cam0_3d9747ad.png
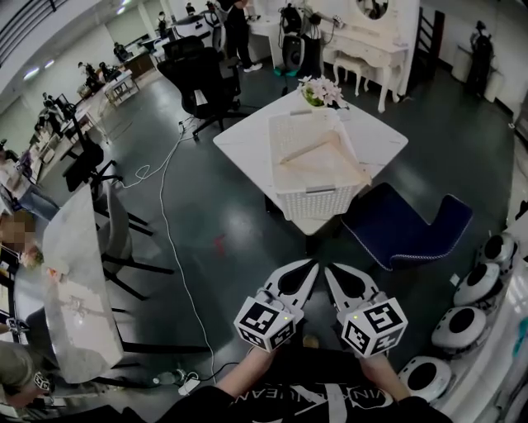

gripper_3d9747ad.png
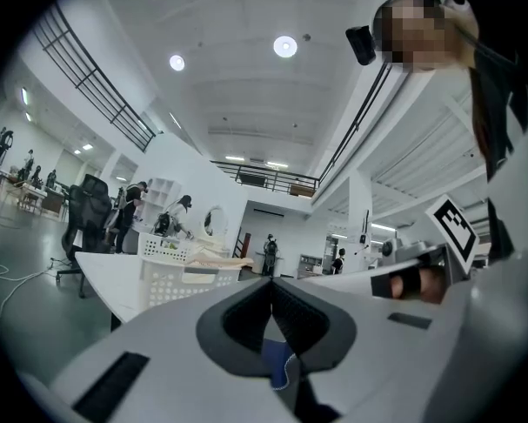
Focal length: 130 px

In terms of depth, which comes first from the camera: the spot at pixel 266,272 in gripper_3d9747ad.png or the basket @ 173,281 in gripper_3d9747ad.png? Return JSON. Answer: {"value": "basket @ 173,281 in gripper_3d9747ad.png"}
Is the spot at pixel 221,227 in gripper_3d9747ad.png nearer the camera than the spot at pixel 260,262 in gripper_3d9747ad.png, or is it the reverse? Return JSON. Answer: {"value": "spot at pixel 221,227 in gripper_3d9747ad.png"}
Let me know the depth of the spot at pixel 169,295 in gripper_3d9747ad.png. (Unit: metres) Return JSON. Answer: {"value_m": 0.20}
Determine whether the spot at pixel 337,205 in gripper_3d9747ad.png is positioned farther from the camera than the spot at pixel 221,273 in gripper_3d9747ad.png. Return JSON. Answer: {"value": true}
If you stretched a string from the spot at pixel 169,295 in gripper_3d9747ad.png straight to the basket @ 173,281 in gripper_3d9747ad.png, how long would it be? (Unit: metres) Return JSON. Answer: {"value_m": 0.04}
